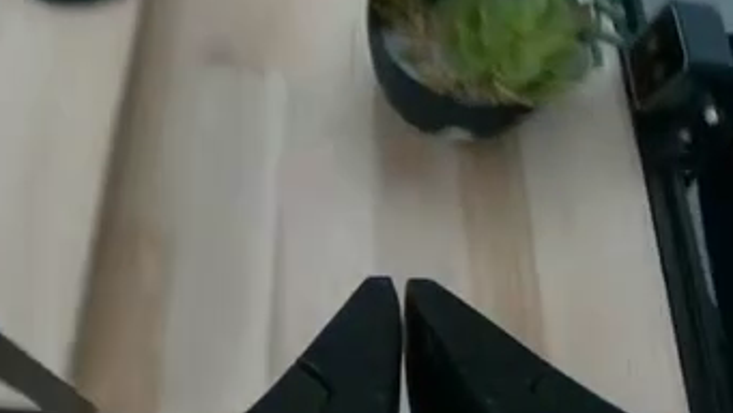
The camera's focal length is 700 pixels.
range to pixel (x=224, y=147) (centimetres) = 35.6
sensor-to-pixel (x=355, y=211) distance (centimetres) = 35.6
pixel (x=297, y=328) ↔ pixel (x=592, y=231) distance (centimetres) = 16.8
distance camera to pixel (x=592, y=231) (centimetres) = 37.9
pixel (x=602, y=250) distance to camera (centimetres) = 37.5
